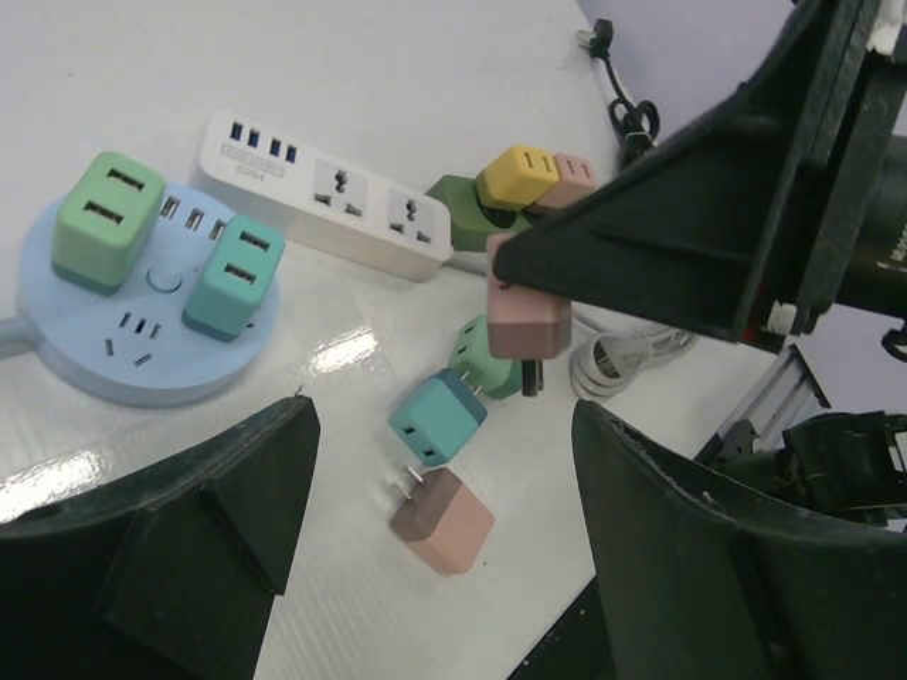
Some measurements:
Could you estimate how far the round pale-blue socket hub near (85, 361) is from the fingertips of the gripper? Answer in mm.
I'd put it at 166 millimetres.

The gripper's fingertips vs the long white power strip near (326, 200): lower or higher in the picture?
The gripper's fingertips are lower in the picture.

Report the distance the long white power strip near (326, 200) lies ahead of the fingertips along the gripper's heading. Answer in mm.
Something like 190 millimetres.

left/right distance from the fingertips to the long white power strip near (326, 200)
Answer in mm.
77 millimetres left, roughly.

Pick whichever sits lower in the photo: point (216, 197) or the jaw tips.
The jaw tips are lower in the photo.

